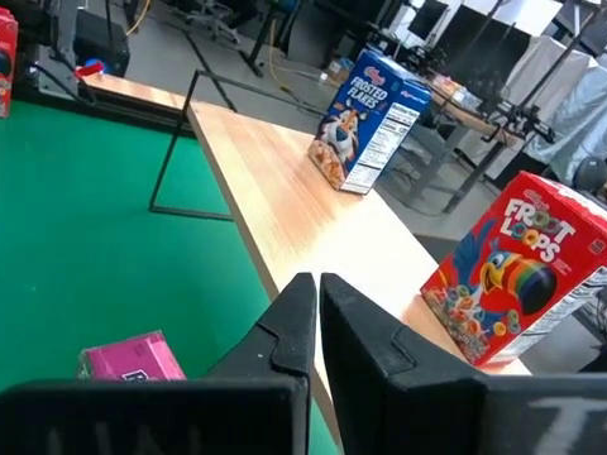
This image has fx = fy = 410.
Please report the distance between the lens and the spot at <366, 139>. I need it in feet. 1.3
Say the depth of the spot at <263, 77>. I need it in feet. 13.2
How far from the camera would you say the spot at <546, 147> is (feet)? 13.2
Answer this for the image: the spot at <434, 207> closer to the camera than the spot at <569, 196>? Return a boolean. false
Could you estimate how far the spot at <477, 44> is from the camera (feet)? 12.7
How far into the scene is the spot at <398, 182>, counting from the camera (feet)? 11.8
